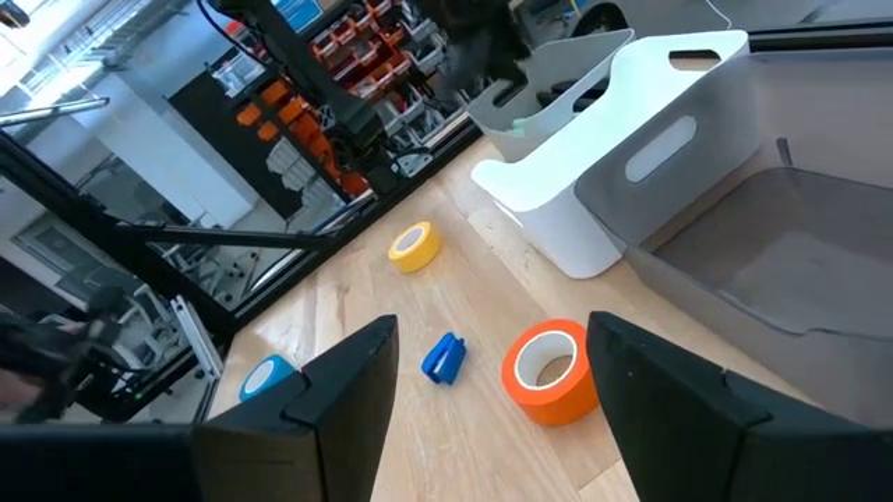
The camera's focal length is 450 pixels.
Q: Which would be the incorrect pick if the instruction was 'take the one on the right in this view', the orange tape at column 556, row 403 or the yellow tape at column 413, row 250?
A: The yellow tape.
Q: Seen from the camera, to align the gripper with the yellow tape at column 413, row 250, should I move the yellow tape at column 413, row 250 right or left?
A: Right.
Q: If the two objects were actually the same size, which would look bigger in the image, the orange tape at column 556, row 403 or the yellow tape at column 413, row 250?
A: The orange tape.
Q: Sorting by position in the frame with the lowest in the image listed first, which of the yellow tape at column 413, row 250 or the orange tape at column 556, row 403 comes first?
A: The orange tape.
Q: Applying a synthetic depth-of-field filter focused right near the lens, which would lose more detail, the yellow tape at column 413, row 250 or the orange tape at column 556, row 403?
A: The yellow tape.
